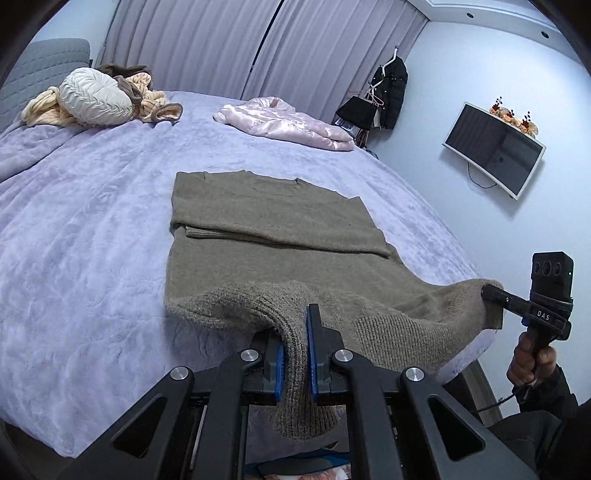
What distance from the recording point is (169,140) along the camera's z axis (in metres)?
0.50

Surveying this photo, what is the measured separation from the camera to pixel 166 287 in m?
0.22

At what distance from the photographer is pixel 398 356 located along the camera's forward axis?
148 mm

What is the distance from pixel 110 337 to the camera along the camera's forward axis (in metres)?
0.15

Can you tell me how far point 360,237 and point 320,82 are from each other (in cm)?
187.6

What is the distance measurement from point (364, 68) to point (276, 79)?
880 mm

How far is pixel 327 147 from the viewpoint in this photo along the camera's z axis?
3.011 feet

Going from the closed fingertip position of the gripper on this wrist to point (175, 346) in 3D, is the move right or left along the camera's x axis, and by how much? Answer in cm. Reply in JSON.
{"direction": "left", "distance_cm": 11.5}

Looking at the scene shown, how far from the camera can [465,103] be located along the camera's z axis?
1.02 meters

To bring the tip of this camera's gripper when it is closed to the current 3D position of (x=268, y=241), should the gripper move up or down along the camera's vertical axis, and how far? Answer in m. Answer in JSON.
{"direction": "up", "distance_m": 0.050}

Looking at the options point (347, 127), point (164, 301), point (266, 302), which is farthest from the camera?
point (347, 127)

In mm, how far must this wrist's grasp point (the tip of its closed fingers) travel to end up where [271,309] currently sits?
32

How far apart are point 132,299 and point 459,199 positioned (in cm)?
173.4

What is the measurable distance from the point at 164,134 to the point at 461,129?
67.90 inches

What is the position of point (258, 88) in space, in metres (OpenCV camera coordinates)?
(-0.323, -1.352, 1.513)

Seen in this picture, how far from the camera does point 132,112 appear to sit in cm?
55.4

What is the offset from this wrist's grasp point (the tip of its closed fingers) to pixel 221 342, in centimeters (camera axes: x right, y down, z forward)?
(-7.4, 5.4, 7.3)

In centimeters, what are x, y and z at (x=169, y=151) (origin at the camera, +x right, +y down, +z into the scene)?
(-31.4, -24.6, 45.8)

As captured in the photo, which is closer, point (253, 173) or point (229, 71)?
point (253, 173)

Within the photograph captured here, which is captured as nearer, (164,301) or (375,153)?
(164,301)

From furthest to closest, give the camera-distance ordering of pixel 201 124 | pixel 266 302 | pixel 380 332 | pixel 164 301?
1. pixel 201 124
2. pixel 164 301
3. pixel 380 332
4. pixel 266 302

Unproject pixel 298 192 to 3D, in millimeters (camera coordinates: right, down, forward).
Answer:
(3, -137, 509)

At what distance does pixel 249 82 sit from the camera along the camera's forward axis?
4.777 feet

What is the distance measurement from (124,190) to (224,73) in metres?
1.69

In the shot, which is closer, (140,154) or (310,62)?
(140,154)

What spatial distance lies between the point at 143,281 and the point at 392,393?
0.828 ft

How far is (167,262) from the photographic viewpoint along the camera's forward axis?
0.802 feet
